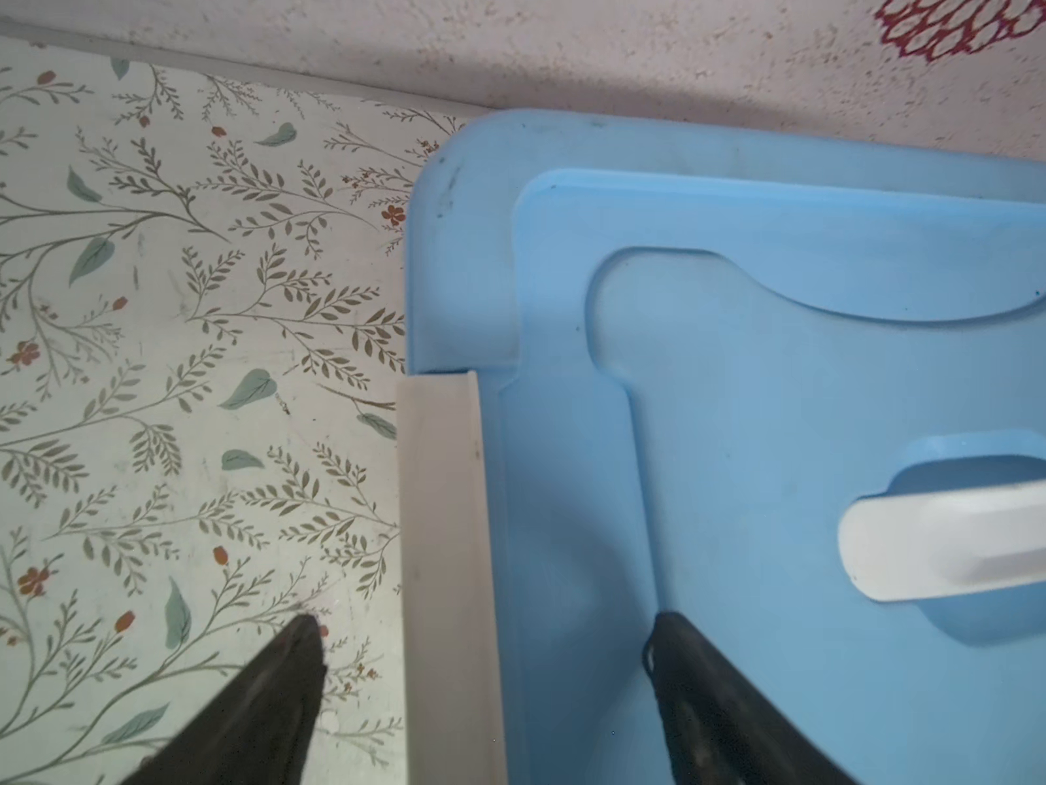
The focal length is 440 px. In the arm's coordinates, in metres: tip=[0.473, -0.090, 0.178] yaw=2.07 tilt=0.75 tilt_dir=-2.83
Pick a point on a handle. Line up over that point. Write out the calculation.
Handle: at (946, 543)
Where the gripper would land: (489, 643)
Error right in the image ~ 0.121 m
Error up in the image ~ 0.018 m
Image right, in the arm's axes = (cos(yaw), sin(yaw)) = (cos(2.07), sin(2.07)) = (-0.479, 0.878)
Image up, in the arm's axes = (-sin(yaw), cos(yaw)) = (-0.878, -0.479)
Move = error right * image right + error up * image up = 0.121 * (-0.479, 0.878) + 0.018 * (-0.878, -0.479) = (-0.074, 0.098) m
Goal = tip + move = (0.473, -0.090) + (-0.074, 0.098) = (0.399, 0.008) m
Length of the move = sqrt((-0.074)**2 + 0.098**2) = 0.123 m
Already lined up (within 0.02 m)? 0.123 >= 0.02, so no
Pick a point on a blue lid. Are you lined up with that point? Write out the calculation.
Blue lid: at (763, 328)
Where the gripper would land: (489, 643)
Error right in the image ~ 0.078 m
Error up in the image ~ 0.072 m
Image right, in the arm's axes = (cos(yaw), sin(yaw)) = (cos(2.07), sin(2.07)) = (-0.479, 0.878)
Image up, in the arm's axes = (-sin(yaw), cos(yaw)) = (-0.878, -0.479)
Move = error right * image right + error up * image up = 0.078 * (-0.479, 0.878) + 0.072 * (-0.878, -0.479) = (-0.101, 0.034) m
Goal = tip + move = (0.473, -0.090) + (-0.101, 0.034) = (0.372, -0.056) m
Length of the move = sqrt((-0.101)**2 + 0.034**2) = 0.107 m
Lined up (within 0.02 m)? 0.107 >= 0.02, so no
